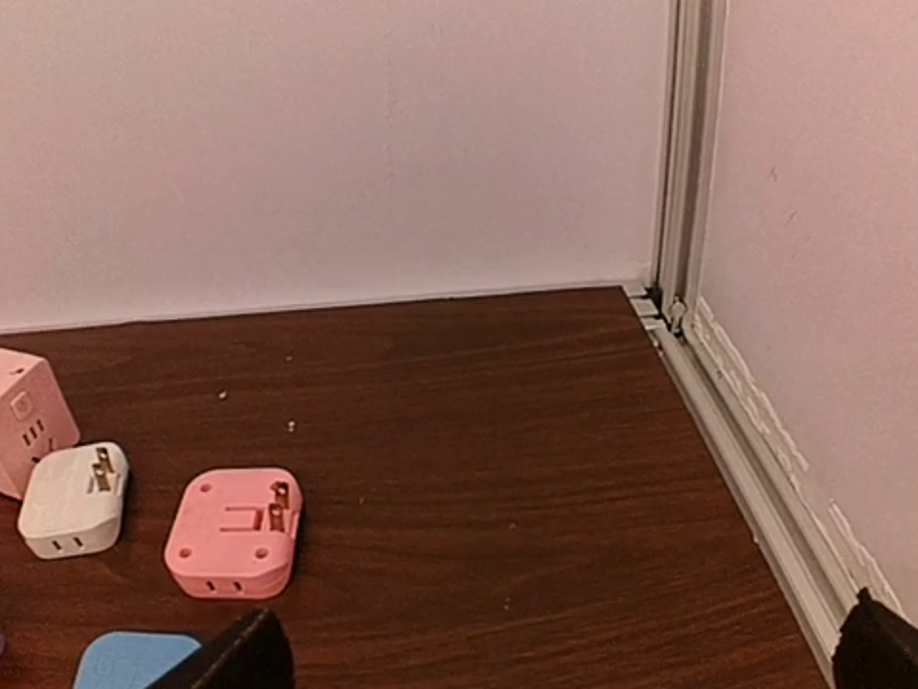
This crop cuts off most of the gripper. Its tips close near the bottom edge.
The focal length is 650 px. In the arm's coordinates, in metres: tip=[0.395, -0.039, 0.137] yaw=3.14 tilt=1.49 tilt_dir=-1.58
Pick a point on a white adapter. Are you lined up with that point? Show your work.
White adapter: at (73, 500)
Where the gripper would land if it went straight down: below the picture
Gap right in the picture ≈ -0.236 m
Gap up in the picture ≈ 0.118 m
Picture right, in the arm's axes = (cos(yaw), sin(yaw)) = (cos(3.14), sin(3.14)) = (-1.000, 0.002)
Picture up, in the arm's axes = (-sin(yaw), cos(yaw)) = (-0.002, -1.000)
Move = gap right × picture right + gap up × picture up = -0.236 × (-1.000, 0.002) + 0.118 × (-0.002, -1.000) = (0.236, -0.118) m
Goal = tip + move = (0.395, -0.039) + (0.236, -0.118) = (0.631, -0.157) m
Distance to move = √(0.236² + (-0.118)²) = 0.264 m
Lined up (within 0.02 m)? 0.264 ≥ 0.02, so no
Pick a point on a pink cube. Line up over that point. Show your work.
Pink cube: at (4, 418)
Where the gripper would land if it went straight down: below the picture
Gap right in the picture ≈ -0.282 m
Gap up in the picture ≈ 0.135 m
Picture right, in the arm's axes = (cos(yaw), sin(yaw)) = (cos(3.14), sin(3.14)) = (-1.000, 0.002)
Picture up, in the arm's axes = (-sin(yaw), cos(yaw)) = (-0.002, -1.000)
Move = gap right × picture right + gap up × picture up = -0.282 × (-1.000, 0.002) + 0.135 × (-0.002, -1.000) = (0.282, -0.136) m
Goal = tip + move = (0.395, -0.039) + (0.282, -0.136) = (0.677, -0.175) m
Distance to move = √(0.282² + (-0.136)²) = 0.313 m
Lined up already (within 0.02 m)? 0.313 ≥ 0.02, so no
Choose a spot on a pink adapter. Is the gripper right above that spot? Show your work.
Pink adapter: at (234, 533)
Where the gripper would land if it went straight down: below the picture
Gap right in the picture ≈ -0.140 m
Gap up in the picture ≈ 0.115 m
Picture right, in the arm's axes = (cos(yaw), sin(yaw)) = (cos(3.14), sin(3.14)) = (-1.000, 0.002)
Picture up, in the arm's axes = (-sin(yaw), cos(yaw)) = (-0.002, -1.000)
Move = gap right × picture right + gap up × picture up = -0.140 × (-1.000, 0.002) + 0.115 × (-0.002, -1.000) = (0.140, -0.115) m
Goal = tip + move = (0.395, -0.039) + (0.140, -0.115) = (0.535, -0.154) m
Distance to move = √(0.140² + (-0.115)²) = 0.181 m
Lined up (within 0.02 m)? 0.181 ≥ 0.02, so no
